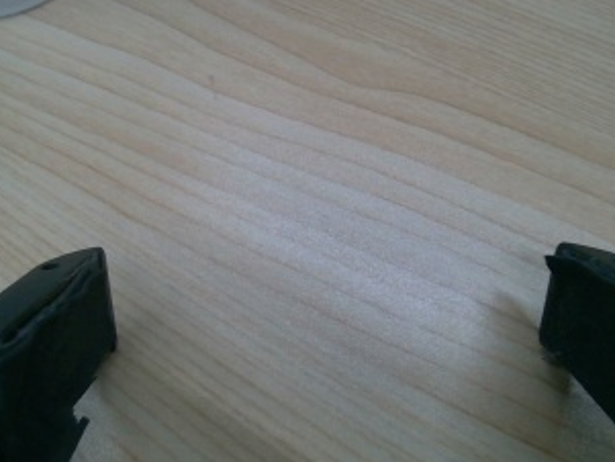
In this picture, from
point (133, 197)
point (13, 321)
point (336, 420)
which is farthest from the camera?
point (133, 197)

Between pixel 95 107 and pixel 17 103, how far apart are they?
0.023m

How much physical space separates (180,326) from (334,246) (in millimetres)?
39

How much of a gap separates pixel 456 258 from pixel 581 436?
43mm

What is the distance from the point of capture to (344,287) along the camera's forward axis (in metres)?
0.102

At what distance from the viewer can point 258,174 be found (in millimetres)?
115

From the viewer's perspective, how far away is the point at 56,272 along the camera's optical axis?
7.2cm

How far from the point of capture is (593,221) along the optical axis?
0.113 metres

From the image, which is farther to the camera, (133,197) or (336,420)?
(133,197)

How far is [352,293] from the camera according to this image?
101 millimetres

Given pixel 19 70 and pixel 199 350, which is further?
pixel 19 70

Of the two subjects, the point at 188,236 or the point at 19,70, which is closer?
the point at 188,236

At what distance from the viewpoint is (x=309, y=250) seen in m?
0.106

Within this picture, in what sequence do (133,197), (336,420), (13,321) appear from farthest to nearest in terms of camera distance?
(133,197), (336,420), (13,321)

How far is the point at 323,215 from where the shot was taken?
110 mm

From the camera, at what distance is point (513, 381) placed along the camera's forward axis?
9.4 centimetres

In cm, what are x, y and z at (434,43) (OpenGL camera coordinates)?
(3.9, 5.8, -13.9)

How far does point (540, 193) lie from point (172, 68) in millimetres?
108

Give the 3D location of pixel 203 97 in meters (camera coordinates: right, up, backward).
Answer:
(-0.030, 0.038, -0.126)

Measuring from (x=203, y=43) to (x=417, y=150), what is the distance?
2.89 inches

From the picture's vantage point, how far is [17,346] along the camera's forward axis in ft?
0.185

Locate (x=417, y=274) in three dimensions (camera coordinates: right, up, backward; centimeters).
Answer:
(2.5, -1.0, -10.4)
